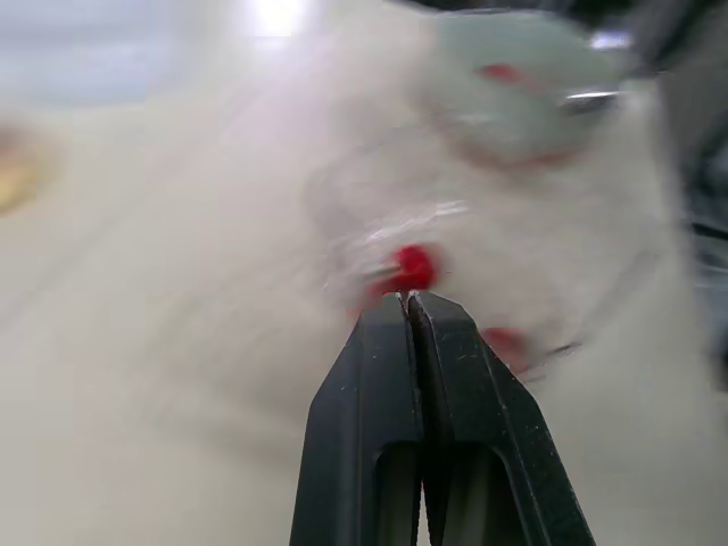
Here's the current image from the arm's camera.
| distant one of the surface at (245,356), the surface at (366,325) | surface at (245,356) |
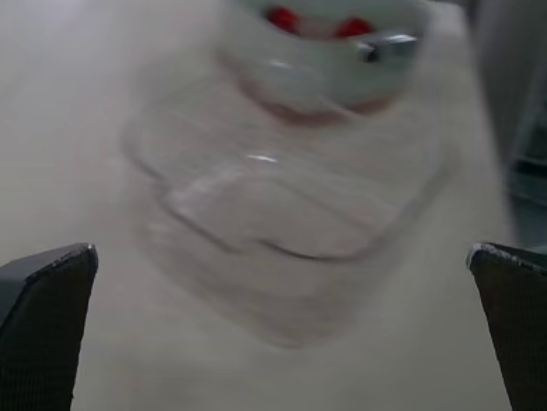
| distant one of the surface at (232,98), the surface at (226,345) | surface at (232,98) |
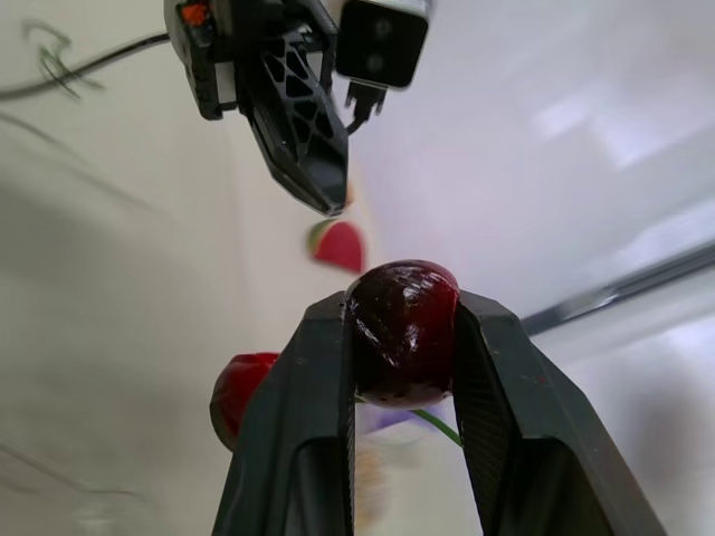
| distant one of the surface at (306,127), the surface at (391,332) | surface at (306,127) |
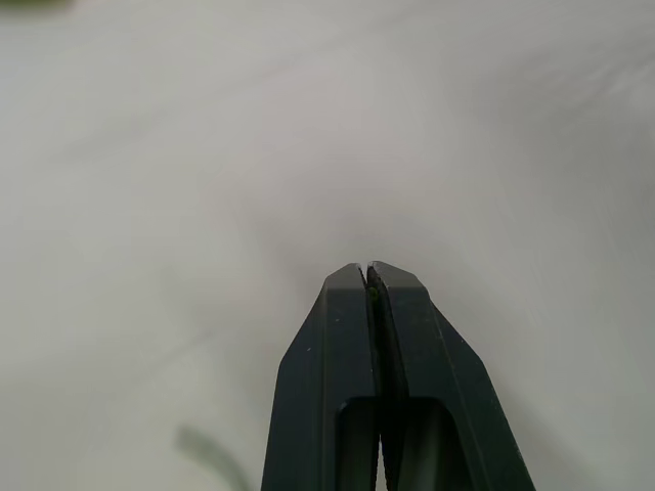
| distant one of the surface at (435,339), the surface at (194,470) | surface at (194,470) |
